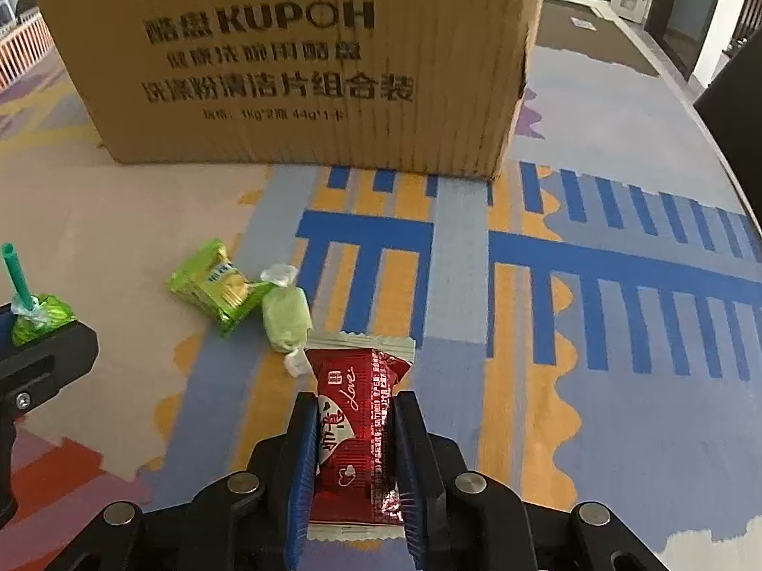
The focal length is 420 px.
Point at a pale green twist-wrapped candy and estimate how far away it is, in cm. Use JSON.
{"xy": [287, 319], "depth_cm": 15.3}
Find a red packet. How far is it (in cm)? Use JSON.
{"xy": [358, 371], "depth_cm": 11.3}
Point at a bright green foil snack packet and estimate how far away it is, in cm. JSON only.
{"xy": [208, 280], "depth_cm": 16.0}
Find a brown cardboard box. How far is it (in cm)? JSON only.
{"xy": [350, 13], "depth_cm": 13.0}
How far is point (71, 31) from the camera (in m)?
0.138
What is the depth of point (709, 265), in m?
0.166
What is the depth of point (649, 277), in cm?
16.5
